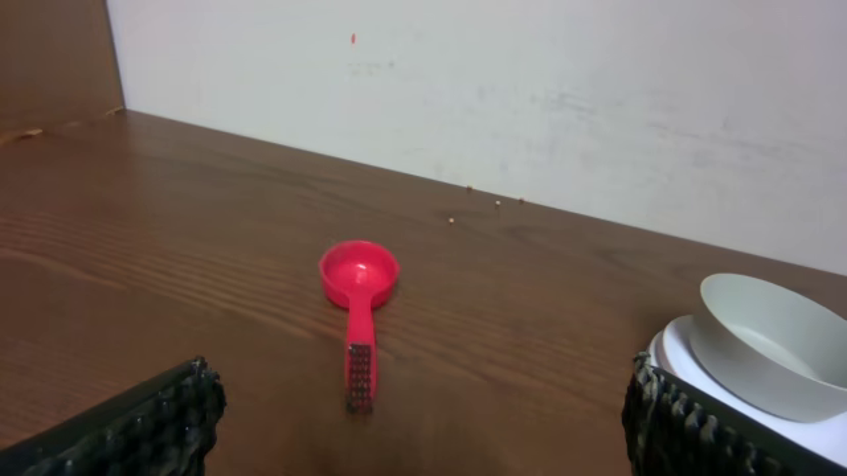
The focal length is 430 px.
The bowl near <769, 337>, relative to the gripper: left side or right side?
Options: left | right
right
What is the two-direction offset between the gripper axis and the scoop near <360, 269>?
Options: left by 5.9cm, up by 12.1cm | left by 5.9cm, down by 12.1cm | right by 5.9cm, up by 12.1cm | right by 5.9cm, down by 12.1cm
left by 5.9cm, down by 12.1cm
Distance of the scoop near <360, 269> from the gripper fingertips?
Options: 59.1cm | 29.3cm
29.3cm
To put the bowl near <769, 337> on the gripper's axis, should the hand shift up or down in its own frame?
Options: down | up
down
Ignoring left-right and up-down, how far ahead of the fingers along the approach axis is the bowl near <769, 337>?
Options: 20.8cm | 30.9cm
20.8cm
